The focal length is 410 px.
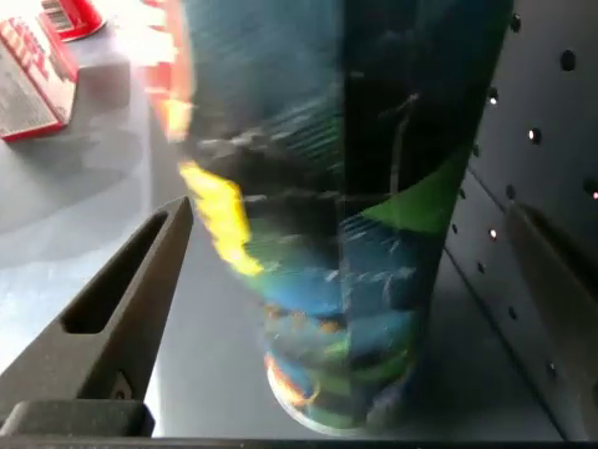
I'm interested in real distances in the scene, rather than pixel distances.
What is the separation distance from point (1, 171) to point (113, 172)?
90mm

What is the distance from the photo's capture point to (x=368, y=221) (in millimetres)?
67

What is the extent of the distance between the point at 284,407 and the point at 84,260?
0.148 meters

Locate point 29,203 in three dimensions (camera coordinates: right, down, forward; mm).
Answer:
(-178, -14, 279)

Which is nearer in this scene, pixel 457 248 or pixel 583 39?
pixel 583 39

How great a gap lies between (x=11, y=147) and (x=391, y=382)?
339 millimetres

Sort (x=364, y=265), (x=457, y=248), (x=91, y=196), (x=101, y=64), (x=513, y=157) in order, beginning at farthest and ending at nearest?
(x=101, y=64)
(x=91, y=196)
(x=457, y=248)
(x=513, y=157)
(x=364, y=265)

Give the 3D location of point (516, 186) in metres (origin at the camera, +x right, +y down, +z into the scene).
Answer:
(0.074, -0.013, 0.135)

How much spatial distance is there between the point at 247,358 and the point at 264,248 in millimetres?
128

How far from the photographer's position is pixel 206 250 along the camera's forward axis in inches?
9.15

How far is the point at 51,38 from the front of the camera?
349mm

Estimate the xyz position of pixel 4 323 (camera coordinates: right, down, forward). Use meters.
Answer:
(-0.154, 0.052, 0.220)

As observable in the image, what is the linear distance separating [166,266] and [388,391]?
7.7cm

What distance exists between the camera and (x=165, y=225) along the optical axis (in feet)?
0.349

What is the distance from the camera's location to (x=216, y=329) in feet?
0.655

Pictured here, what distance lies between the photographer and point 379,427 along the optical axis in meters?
0.155

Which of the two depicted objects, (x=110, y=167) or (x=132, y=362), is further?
(x=110, y=167)

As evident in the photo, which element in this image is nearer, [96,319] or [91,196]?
[96,319]

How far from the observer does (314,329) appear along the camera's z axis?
0.093m

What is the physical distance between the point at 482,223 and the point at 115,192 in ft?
0.742

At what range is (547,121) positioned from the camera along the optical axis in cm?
11.3

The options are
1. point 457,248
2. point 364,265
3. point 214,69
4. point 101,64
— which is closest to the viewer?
point 214,69

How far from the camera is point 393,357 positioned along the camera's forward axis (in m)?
0.106
